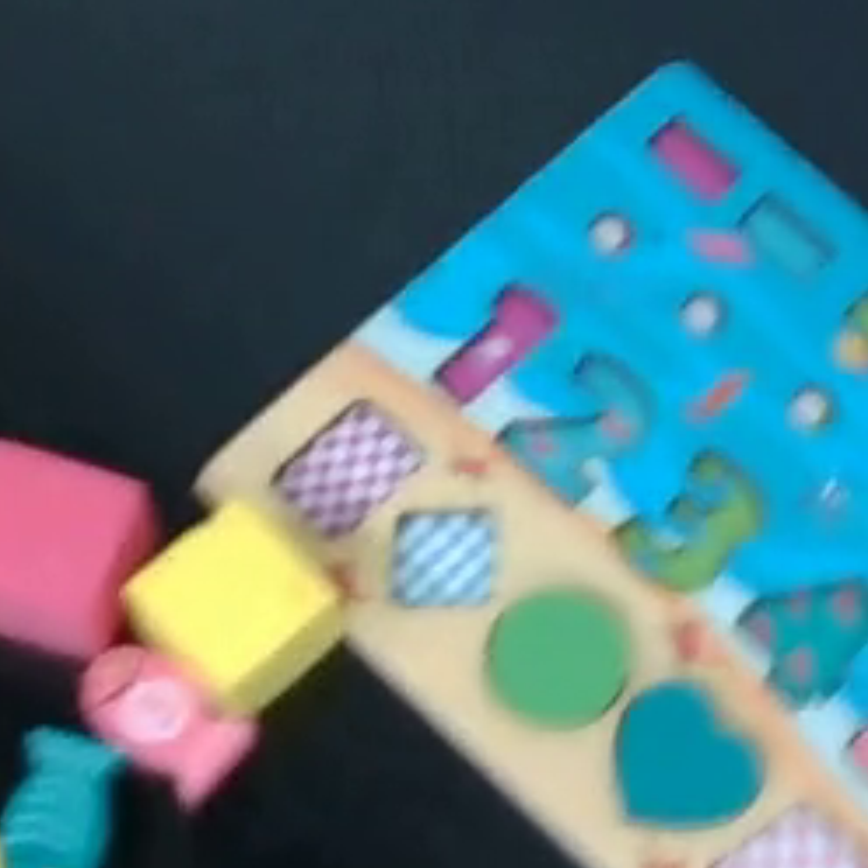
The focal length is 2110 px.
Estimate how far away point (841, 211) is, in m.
0.550
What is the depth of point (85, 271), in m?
0.524
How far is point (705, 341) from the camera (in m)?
0.536
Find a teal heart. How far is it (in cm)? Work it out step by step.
Pixel: (687, 754)
Opposite edges: (617, 756), (757, 756)
Apparent size = 757 − 617 = 140 px
Real size ≈ 3.3 cm
Distance = focal length × real size / apparent size = 2110 × 3.3 / 140 = 49.7 cm
